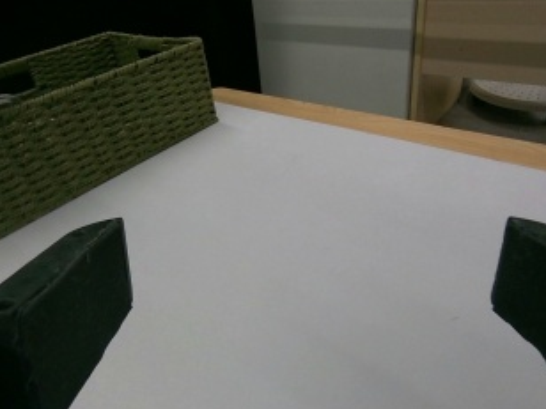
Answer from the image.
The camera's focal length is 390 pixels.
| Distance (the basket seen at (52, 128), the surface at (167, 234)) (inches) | 7.1 |
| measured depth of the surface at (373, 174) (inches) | 16.5 |
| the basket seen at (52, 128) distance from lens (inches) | 16.4 |
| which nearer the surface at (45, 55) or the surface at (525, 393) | surface at (525, 393) |
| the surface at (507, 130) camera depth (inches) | 64.7 |
